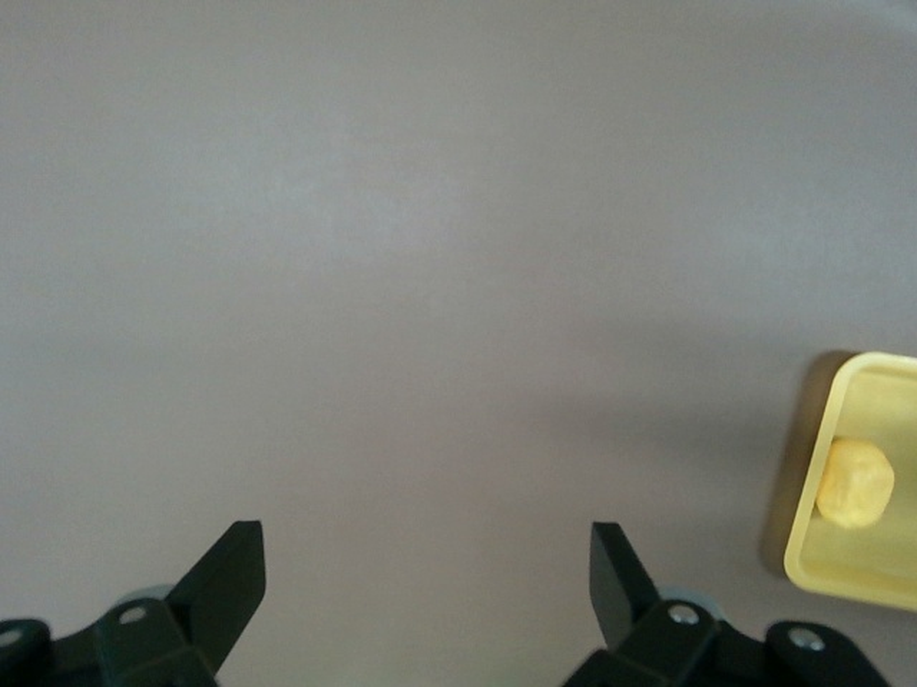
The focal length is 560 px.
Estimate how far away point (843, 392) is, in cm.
56.5
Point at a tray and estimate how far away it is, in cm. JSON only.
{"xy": [843, 567], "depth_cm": 61.4}
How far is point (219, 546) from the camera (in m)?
0.135
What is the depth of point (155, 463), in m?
0.667
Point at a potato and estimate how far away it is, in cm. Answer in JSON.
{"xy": [854, 485], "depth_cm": 56.0}
